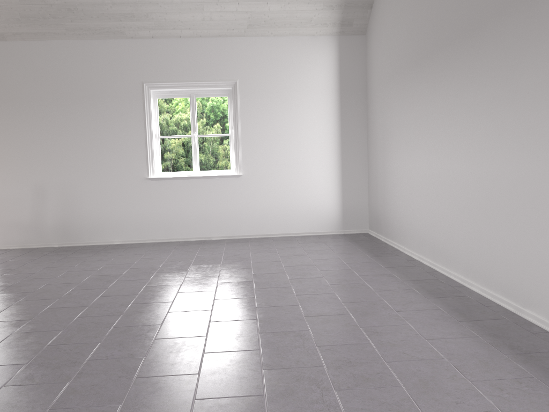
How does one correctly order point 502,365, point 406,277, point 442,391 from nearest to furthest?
point 442,391 < point 502,365 < point 406,277

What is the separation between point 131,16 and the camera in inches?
228

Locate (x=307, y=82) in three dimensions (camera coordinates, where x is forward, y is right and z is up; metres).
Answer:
(6.29, 0.44, 1.63)

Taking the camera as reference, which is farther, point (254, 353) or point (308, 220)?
point (308, 220)

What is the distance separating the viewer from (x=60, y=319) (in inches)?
126

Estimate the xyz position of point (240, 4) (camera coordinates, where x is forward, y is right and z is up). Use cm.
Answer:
(575, -41, 244)

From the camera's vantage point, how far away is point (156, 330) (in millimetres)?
2910

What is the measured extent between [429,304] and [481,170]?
3.38ft

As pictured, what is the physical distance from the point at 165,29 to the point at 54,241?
3.10 m

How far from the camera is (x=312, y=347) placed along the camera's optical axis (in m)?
2.56

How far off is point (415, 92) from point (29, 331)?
3.81 m

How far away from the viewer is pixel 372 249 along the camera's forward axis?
5316 mm

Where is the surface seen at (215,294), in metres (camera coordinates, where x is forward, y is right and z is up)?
(3.68, -0.46, -0.69)

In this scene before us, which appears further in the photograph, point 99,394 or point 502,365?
point 502,365

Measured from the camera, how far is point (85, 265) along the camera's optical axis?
4.97 metres

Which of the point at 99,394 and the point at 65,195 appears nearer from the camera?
the point at 99,394

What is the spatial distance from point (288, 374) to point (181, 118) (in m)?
4.80

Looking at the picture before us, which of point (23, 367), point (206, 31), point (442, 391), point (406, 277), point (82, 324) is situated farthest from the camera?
point (206, 31)

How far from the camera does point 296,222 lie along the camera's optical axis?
21.1 ft

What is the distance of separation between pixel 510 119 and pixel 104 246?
195 inches

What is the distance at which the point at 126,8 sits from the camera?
569cm

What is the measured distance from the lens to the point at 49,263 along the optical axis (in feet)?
16.8

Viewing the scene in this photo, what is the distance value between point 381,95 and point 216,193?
2449 mm
